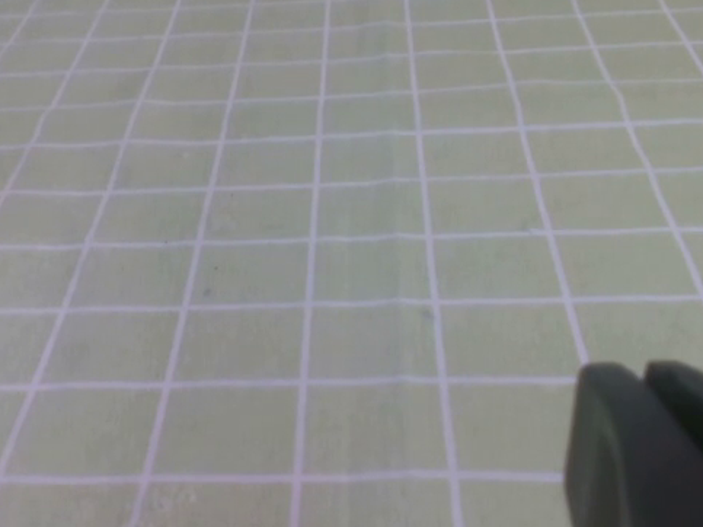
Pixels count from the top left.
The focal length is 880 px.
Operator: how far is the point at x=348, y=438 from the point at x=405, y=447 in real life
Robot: The actual distance between the point at x=405, y=447 and the point at x=348, y=438 is close to 0.019 metres.
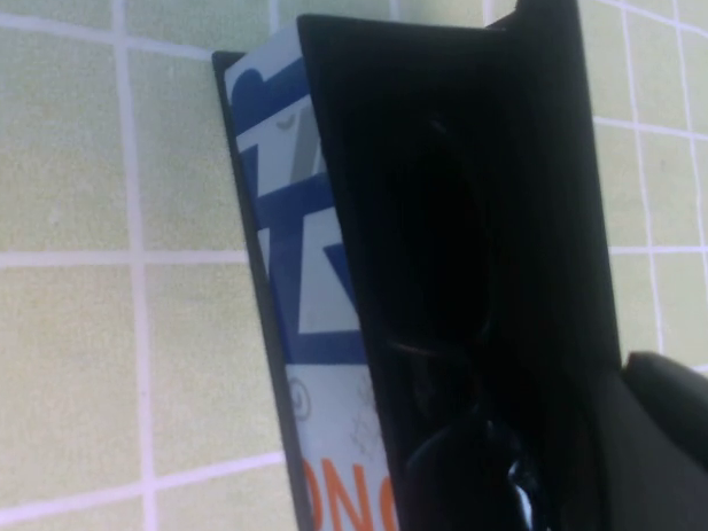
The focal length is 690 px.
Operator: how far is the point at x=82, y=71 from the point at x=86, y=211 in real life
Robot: The actual distance between the point at x=86, y=211 and the point at x=82, y=71 is close to 0.030 metres.
